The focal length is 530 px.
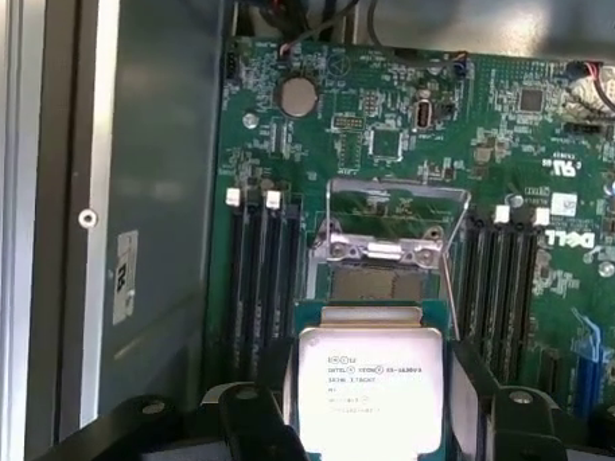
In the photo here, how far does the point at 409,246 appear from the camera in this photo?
274mm

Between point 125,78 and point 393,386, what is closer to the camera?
point 393,386

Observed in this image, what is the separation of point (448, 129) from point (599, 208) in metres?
0.090

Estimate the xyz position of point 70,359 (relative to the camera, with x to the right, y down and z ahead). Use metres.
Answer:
(-0.061, 0.033, 0.138)

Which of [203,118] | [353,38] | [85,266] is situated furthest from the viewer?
[353,38]

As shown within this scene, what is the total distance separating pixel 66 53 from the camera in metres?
0.130

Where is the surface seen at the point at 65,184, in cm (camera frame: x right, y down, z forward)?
(-6.1, -1.2, 13.4)

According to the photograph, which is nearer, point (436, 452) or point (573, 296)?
point (436, 452)

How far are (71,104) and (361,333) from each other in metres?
0.095

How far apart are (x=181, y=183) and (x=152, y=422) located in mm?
149

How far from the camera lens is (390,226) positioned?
280 millimetres

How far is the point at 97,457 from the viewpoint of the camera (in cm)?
8.8

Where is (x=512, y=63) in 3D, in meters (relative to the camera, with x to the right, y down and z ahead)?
(0.106, -0.087, 0.267)

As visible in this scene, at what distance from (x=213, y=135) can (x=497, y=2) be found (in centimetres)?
16.9

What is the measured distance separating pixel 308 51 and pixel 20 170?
0.184 m

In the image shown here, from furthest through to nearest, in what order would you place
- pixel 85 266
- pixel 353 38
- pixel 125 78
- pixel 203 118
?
1. pixel 353 38
2. pixel 203 118
3. pixel 125 78
4. pixel 85 266

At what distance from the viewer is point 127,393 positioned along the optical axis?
0.643 ft

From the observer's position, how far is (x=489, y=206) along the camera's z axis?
0.275 meters

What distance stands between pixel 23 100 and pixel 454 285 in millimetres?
267

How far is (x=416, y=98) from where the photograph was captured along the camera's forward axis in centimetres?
27.2

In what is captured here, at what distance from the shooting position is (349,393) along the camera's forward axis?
14.2 cm

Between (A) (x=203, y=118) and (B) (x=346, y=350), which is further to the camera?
(A) (x=203, y=118)

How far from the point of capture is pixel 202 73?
24.9cm
